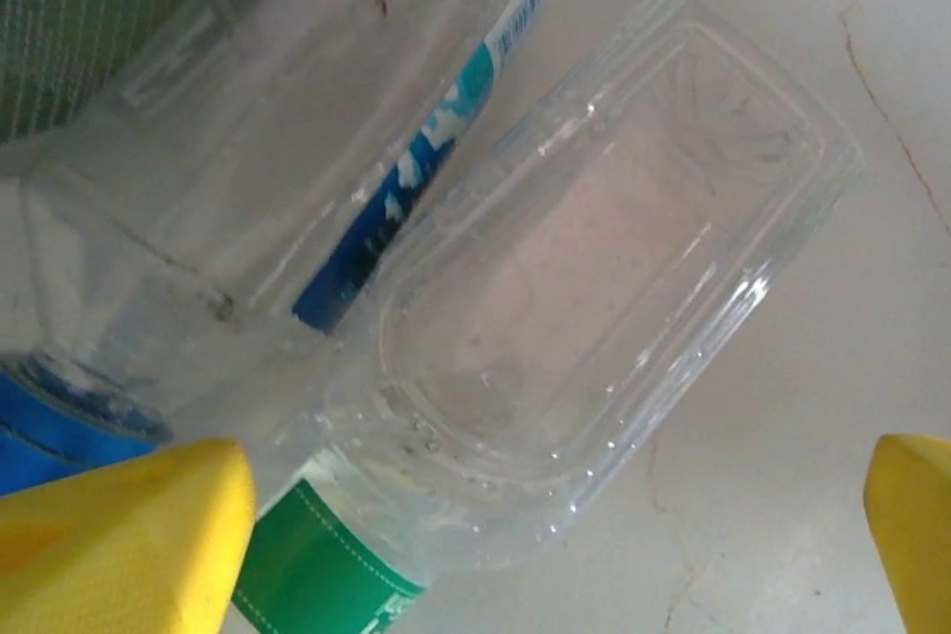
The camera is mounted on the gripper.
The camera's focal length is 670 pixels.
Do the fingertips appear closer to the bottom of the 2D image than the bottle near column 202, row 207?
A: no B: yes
B
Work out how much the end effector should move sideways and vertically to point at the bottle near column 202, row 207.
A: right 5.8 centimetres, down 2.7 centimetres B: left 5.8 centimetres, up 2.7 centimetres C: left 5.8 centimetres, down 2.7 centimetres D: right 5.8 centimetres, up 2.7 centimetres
B
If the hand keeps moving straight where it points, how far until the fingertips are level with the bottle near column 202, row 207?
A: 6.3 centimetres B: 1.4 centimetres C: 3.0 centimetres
C
